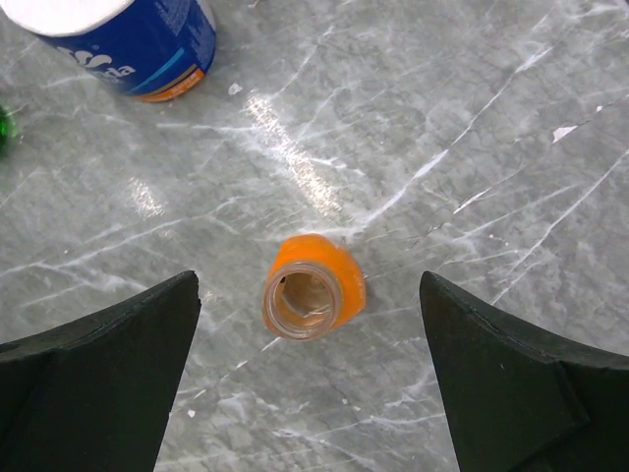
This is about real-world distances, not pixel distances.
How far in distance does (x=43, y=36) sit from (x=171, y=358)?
203 millimetres

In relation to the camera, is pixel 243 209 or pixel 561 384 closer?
pixel 561 384

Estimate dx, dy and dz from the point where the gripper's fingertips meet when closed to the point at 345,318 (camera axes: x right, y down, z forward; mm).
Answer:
(18, 28, 64)

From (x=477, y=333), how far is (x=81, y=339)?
0.091 meters

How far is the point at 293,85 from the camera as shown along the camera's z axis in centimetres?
30.1

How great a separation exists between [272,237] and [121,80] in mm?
152

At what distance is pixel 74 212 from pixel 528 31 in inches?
15.10

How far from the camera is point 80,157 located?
1.022 feet

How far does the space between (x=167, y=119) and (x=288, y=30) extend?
0.389 ft

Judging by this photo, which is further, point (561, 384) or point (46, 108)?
point (46, 108)

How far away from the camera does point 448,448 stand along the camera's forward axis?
0.954ft

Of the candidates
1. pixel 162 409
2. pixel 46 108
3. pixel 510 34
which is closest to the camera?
pixel 162 409

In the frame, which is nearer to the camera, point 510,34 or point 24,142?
point 510,34

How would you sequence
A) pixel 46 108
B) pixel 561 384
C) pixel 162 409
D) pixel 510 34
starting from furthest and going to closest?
1. pixel 46 108
2. pixel 510 34
3. pixel 162 409
4. pixel 561 384

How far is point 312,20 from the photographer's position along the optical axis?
0.301 m

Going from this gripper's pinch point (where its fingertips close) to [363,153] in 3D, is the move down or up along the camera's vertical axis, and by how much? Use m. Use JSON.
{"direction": "up", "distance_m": 0.080}

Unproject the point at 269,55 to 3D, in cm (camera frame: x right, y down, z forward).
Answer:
(-4.1, -14.0, 30.3)

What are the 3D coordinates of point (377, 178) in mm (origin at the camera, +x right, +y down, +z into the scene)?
(43, -42, 296)

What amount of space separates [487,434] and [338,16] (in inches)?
11.94

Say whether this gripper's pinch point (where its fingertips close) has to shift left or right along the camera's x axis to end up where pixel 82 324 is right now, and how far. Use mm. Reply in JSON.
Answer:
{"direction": "left", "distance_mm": 53}

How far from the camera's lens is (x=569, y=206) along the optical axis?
287mm

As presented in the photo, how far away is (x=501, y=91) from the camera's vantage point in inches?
11.46

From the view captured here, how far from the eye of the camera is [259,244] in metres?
0.301

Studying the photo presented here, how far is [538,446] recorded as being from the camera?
70mm

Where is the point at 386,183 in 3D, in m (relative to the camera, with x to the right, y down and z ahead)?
(0.050, -0.038, 0.296)

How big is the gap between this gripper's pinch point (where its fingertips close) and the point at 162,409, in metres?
0.064

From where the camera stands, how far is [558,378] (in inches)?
2.41
